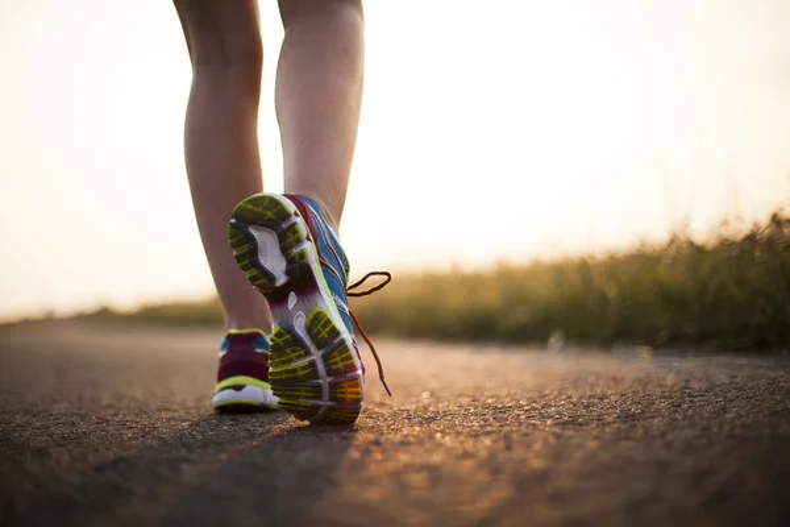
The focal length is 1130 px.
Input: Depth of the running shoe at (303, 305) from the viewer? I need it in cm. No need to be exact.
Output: 114 centimetres
